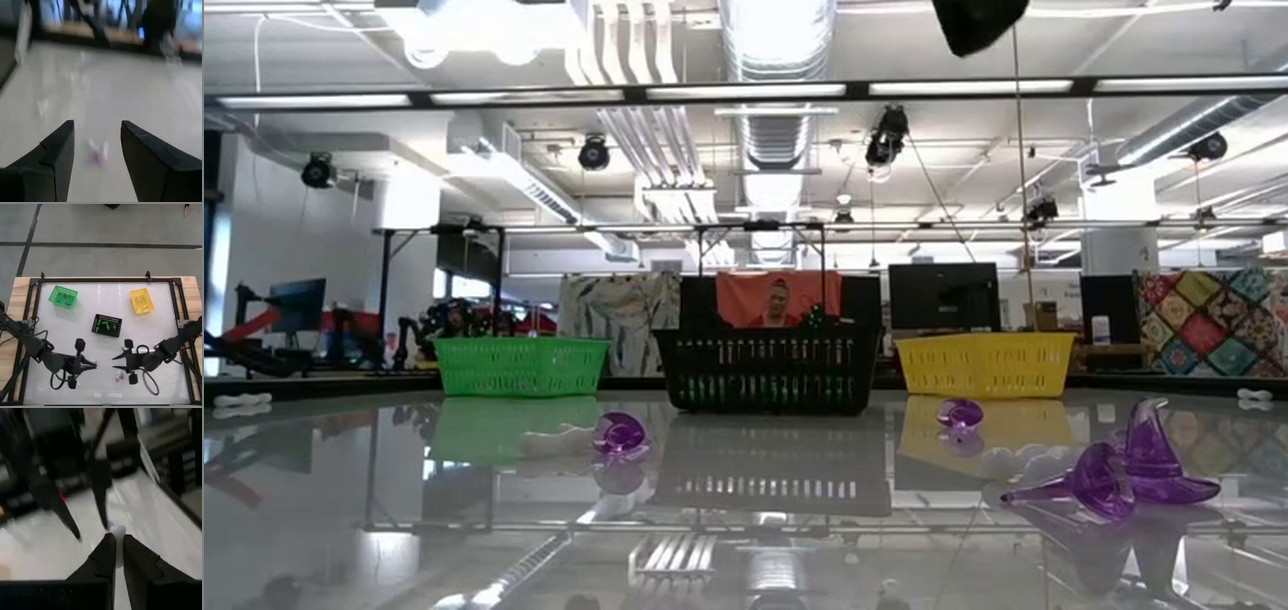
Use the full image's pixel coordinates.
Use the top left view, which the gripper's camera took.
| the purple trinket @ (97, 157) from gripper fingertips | 19.6 centimeters. |
